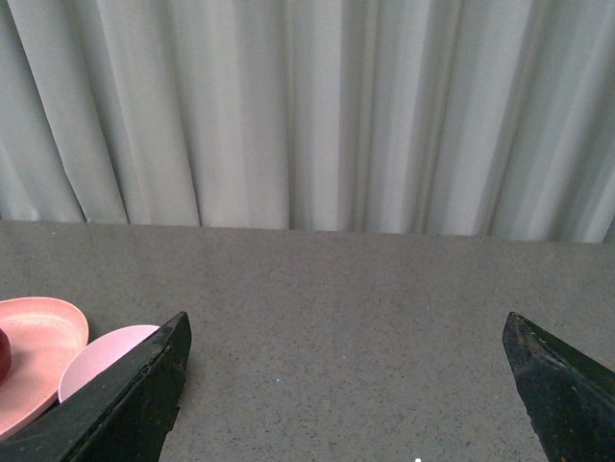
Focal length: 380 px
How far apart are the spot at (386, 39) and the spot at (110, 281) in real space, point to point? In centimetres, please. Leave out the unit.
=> 57.3
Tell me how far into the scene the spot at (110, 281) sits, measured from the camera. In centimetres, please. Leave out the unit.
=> 59.8
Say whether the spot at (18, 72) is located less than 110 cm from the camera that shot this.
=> yes
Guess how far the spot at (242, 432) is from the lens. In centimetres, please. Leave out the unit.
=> 37.9
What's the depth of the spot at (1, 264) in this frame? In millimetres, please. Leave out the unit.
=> 644
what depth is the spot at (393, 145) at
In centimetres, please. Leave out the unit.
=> 66.6
